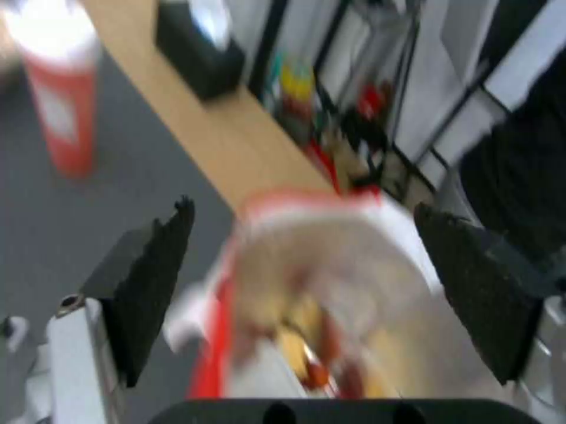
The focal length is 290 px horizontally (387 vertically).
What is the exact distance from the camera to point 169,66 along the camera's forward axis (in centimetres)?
73.1

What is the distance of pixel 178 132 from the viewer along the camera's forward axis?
2.090 feet

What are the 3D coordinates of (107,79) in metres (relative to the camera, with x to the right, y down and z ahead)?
(-0.385, -0.217, 0.622)

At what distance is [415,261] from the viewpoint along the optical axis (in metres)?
0.284

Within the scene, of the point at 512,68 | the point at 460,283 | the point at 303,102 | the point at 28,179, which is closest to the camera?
the point at 460,283

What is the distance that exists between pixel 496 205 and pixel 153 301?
2.700 feet

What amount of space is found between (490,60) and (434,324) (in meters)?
1.620

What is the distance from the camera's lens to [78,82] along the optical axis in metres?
0.365

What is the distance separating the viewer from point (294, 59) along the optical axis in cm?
102.5

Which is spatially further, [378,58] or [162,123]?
[378,58]

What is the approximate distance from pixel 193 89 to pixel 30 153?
0.340 meters

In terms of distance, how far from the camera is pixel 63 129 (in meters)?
0.409

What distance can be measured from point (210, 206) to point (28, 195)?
0.285m

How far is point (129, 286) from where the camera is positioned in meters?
0.080

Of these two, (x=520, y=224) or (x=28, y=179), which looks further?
(x=520, y=224)

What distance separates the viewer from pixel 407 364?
0.331m

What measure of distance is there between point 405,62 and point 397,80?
0.111 m

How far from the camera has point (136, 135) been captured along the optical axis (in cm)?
58.5

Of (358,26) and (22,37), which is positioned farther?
(358,26)

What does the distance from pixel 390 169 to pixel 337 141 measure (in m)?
0.819

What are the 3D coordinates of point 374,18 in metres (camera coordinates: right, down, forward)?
(0.505, -0.802, 1.574)

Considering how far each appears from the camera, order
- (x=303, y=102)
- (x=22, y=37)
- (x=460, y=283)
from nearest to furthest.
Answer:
(x=460, y=283)
(x=22, y=37)
(x=303, y=102)

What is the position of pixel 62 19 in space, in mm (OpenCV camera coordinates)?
(-276, -181, 357)
